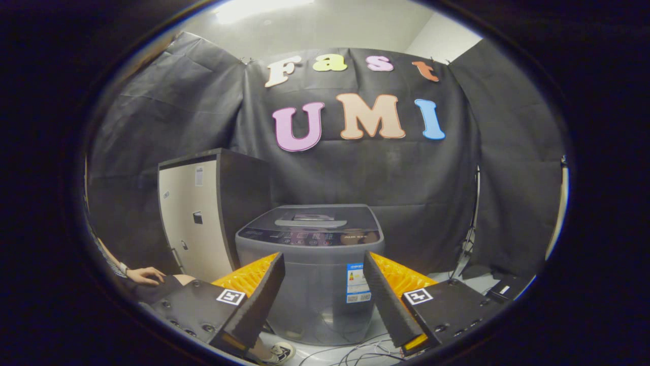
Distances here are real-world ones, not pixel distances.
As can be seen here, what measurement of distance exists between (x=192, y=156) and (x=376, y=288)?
0.519 m

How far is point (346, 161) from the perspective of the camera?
0.805 m

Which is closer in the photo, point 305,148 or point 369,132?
point 369,132

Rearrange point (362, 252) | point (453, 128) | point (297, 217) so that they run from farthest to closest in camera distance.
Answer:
point (453, 128) → point (297, 217) → point (362, 252)

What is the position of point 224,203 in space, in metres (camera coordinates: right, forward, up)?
(-0.272, 0.367, -0.039)

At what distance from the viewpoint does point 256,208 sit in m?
0.539

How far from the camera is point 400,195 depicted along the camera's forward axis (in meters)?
0.791

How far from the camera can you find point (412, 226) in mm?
800

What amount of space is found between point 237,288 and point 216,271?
1.677 ft

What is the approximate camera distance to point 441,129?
0.725 meters

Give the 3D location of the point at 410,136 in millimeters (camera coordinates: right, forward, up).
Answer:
(416, 751, 314)

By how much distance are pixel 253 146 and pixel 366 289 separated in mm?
967

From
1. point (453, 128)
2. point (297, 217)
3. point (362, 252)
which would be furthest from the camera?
point (453, 128)

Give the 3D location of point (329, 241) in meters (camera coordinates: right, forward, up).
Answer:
(-0.001, 0.375, -0.139)

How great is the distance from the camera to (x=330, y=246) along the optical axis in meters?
0.352

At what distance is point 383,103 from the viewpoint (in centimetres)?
73.1

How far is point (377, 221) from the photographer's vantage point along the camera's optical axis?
0.471 metres

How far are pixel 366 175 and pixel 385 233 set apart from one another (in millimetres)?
366

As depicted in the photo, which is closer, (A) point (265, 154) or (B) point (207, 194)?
(B) point (207, 194)

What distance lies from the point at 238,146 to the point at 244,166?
0.533m

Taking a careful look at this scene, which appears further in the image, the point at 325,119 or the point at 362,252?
the point at 325,119

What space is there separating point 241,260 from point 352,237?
0.321m

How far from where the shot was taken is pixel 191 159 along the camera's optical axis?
1.123ft
